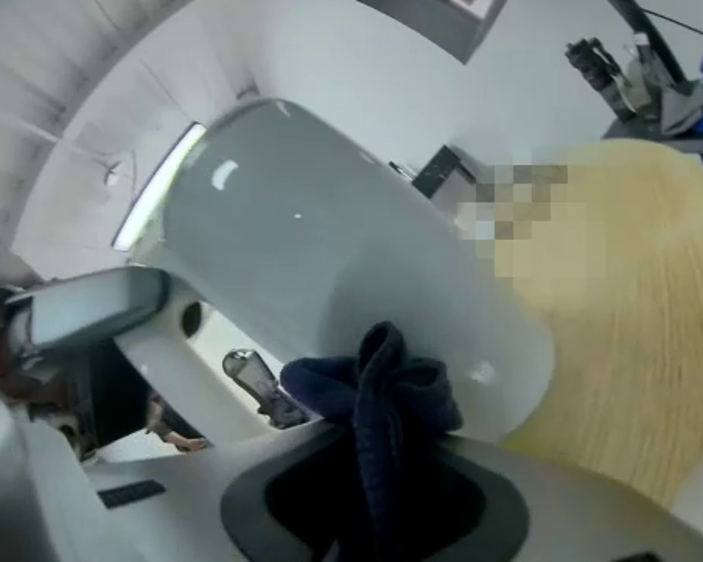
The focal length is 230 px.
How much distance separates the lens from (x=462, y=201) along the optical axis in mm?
1504

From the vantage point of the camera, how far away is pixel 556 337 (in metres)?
0.120

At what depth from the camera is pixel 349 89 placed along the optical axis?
133.4 cm

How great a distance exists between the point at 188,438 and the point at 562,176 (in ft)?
7.722

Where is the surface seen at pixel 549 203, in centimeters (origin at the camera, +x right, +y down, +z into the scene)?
(23.9, -10.2, 22.2)

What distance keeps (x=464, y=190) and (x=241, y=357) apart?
6.509 ft

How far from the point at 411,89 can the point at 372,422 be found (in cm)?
147.9

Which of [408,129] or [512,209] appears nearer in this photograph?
[512,209]

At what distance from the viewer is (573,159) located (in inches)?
8.69

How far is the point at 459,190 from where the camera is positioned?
1443 millimetres

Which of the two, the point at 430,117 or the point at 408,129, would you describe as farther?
the point at 408,129

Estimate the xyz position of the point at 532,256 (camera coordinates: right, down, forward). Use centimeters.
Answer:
(18.5, -2.9, 19.9)

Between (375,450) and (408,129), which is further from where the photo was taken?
(408,129)

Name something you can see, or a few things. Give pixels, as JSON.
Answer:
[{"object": "dark blue cloth", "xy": [370, 397]}]

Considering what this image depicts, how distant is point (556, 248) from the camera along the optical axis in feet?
0.564

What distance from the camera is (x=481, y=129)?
96.9cm

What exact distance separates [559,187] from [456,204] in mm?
1529

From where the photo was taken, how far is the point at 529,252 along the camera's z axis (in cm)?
20.6
